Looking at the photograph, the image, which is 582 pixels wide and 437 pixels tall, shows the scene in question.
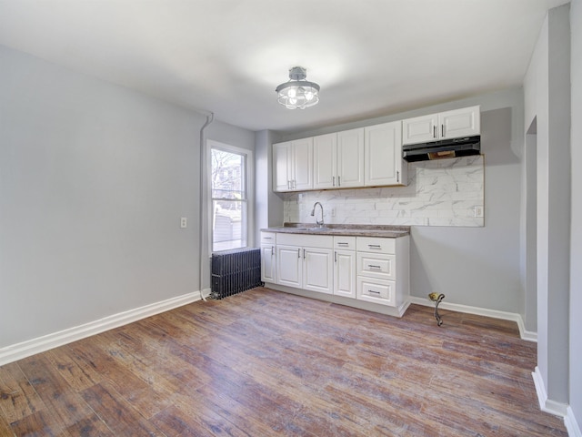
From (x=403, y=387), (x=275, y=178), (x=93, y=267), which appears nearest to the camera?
(x=403, y=387)

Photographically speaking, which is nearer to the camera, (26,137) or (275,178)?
(26,137)

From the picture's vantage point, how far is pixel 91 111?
8.64ft

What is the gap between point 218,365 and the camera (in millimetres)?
2133

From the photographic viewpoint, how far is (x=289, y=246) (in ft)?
12.6

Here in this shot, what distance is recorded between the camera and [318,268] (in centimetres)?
359

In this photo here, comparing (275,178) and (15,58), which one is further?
(275,178)

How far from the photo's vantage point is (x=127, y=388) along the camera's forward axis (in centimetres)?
186

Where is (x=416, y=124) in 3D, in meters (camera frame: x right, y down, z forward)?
(1.40, -1.05, 3.15)

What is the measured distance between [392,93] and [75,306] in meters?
3.72

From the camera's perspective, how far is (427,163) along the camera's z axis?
3.39 metres

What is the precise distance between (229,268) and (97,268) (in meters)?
1.51

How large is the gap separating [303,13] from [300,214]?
2.98 m

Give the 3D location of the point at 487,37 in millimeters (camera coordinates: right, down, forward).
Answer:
(1429, -1310, 2047)

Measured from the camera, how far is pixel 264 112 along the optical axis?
358cm

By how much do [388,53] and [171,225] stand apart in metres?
2.79

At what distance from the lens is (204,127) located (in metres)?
3.64

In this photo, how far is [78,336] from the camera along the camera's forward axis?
2.54 metres

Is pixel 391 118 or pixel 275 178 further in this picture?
pixel 275 178

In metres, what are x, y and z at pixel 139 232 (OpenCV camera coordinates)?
(-1.61, 0.15, 3.00)

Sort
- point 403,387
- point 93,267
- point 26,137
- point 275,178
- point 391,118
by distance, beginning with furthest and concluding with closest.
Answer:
1. point 275,178
2. point 391,118
3. point 93,267
4. point 26,137
5. point 403,387

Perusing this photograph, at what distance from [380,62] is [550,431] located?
105 inches

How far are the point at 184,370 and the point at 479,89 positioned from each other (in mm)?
3762
